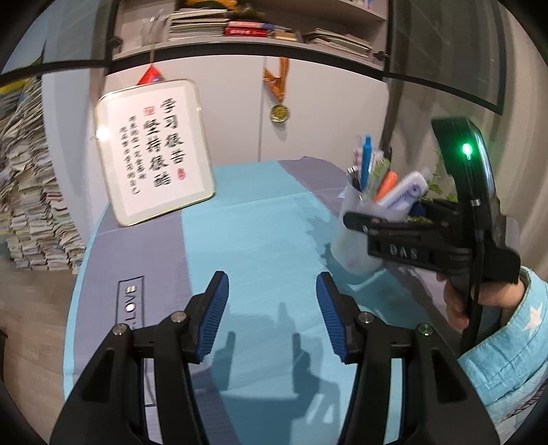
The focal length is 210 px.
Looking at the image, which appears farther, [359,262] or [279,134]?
[279,134]

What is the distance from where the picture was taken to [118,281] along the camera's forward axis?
0.207 meters

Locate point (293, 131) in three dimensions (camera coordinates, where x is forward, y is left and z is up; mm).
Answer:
(685, -65, 322)

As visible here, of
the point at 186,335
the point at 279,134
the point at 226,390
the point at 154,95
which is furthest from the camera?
the point at 279,134

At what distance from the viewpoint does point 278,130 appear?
0.669 meters

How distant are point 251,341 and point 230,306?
0.154 feet

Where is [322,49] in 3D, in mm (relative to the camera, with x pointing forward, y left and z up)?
(529, -166, 606)

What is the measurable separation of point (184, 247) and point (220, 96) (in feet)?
1.643

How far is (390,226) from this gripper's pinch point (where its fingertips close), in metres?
0.101

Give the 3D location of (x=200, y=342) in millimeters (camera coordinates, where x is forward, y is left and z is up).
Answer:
(64, 27, -43)

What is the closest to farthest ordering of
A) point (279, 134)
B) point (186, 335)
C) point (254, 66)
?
1. point (186, 335)
2. point (254, 66)
3. point (279, 134)

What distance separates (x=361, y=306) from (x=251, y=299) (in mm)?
127

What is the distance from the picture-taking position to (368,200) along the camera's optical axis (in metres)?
0.188

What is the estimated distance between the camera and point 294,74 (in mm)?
555

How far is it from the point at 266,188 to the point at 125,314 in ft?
1.106

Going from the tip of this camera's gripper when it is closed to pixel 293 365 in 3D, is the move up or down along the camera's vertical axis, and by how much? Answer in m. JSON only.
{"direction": "down", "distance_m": 0.095}

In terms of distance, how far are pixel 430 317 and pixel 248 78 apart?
713 mm

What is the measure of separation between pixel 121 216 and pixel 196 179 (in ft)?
0.488

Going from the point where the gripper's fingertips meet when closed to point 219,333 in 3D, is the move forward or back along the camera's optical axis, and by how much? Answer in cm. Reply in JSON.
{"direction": "forward", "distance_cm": 5.1}

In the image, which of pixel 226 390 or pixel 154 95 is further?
pixel 154 95

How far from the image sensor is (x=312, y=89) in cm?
60.2

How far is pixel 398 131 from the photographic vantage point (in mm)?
774

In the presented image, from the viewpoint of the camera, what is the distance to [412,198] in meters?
0.178

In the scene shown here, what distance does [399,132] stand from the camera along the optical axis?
2.528 ft

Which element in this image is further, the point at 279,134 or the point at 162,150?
the point at 279,134

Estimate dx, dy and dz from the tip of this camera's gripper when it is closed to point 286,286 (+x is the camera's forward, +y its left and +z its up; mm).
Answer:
(107, -14, -38)

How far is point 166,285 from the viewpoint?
0.219 m
